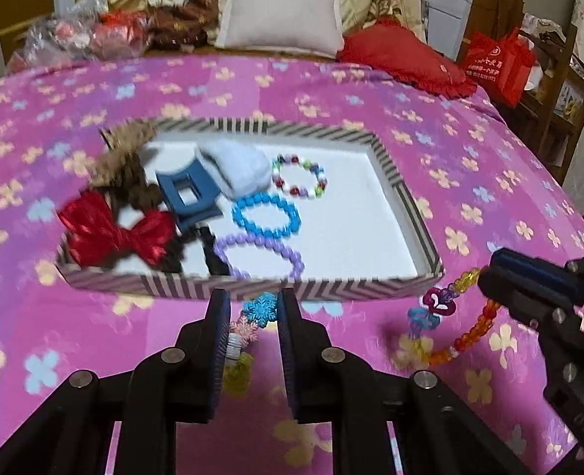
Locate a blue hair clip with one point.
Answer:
(185,196)

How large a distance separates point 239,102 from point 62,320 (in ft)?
1.29

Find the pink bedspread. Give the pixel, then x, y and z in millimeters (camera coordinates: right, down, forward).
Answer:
[7, 332], at (-243, 90, 167)

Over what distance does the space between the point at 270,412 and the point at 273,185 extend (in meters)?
0.23

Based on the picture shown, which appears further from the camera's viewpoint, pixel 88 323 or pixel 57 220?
pixel 57 220

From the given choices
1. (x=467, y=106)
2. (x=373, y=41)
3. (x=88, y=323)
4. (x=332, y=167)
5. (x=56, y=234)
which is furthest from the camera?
(x=373, y=41)

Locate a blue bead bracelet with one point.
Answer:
(265,216)

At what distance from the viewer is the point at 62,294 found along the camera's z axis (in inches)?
8.17

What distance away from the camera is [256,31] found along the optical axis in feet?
2.47

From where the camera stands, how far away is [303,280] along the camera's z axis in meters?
0.22

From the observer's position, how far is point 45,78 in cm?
48.2

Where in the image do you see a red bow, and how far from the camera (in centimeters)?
[121,233], 22.6 centimeters

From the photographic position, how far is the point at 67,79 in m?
0.49

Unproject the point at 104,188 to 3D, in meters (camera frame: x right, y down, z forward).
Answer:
(-0.171, -0.043, 0.238)

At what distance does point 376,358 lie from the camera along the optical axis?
0.23 m

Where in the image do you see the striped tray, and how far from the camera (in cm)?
[402,283], 23.9 cm

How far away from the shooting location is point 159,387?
0.07 metres

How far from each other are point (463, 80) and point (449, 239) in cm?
66.8

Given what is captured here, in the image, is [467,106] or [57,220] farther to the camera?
[467,106]

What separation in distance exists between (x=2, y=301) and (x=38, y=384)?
97mm

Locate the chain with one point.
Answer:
(261, 308)

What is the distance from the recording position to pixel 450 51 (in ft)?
3.59

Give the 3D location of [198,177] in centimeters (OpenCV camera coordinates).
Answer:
(-9.2, -5.9, 28.5)
